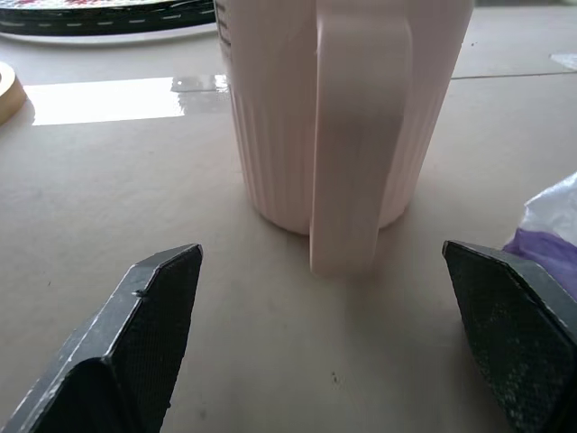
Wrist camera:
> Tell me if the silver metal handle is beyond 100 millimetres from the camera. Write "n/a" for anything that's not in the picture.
n/a
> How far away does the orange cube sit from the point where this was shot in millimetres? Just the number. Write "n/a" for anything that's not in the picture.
n/a
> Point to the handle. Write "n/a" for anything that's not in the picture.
[359, 134]
